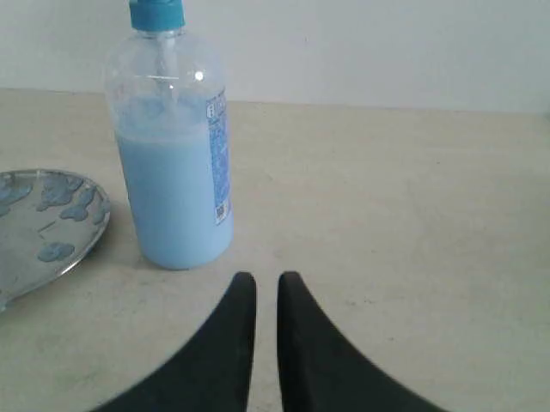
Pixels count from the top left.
Q1. From this vantage point, how far off is the steel plate seen at column 44, row 226? Use cm. Just the number.
A1. 40.7

Q2. what depth is the spot at column 479, row 270 at
Use cm. Just the number.
A2. 36.8

Q3. More than 58 cm between the camera and the spot at column 149, row 263? Answer yes or no.
A3. no

Q4. Please estimate how far the steel plate seen at column 44, row 226 lies from the blue bottle seen at column 174, row 163. Use cm. Just the number.
A4. 18.7

Q5. i need the depth for the blue bottle seen at column 174, row 163
Use cm. Just the number.
A5. 30.5

